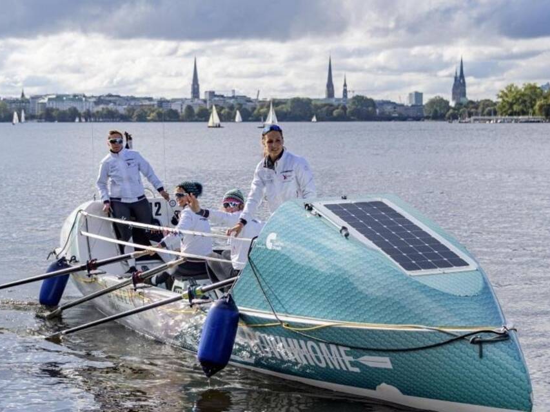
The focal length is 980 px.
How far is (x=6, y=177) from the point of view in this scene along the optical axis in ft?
159

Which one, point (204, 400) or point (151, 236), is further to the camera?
point (151, 236)

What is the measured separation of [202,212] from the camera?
12.4 metres

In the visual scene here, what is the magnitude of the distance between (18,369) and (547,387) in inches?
251

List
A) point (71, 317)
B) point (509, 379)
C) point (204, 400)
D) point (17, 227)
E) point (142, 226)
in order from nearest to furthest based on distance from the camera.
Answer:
point (509, 379) → point (204, 400) → point (142, 226) → point (71, 317) → point (17, 227)

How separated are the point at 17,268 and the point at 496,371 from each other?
1282 centimetres

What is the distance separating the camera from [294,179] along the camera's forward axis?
38.3ft

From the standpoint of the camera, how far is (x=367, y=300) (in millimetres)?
9509

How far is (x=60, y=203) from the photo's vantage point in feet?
109

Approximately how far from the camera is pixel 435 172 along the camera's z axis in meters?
47.0

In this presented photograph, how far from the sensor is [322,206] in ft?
34.1

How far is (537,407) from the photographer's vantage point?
1038 centimetres

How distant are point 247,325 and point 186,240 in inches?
82.3

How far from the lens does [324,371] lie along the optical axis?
10.1 meters

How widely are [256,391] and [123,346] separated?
2.94m

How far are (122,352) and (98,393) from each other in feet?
5.68

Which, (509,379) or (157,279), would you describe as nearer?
(509,379)

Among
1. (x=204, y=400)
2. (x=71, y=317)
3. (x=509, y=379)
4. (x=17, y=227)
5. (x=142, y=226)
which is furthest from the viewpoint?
(x=17, y=227)

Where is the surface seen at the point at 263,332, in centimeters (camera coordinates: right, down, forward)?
(-12, 136, 1050)

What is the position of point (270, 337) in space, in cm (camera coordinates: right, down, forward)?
(-5, 141, 1045)

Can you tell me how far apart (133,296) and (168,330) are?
871 mm

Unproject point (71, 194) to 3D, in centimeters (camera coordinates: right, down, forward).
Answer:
(-771, -45, 3702)

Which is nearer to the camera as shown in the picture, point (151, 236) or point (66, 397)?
point (66, 397)
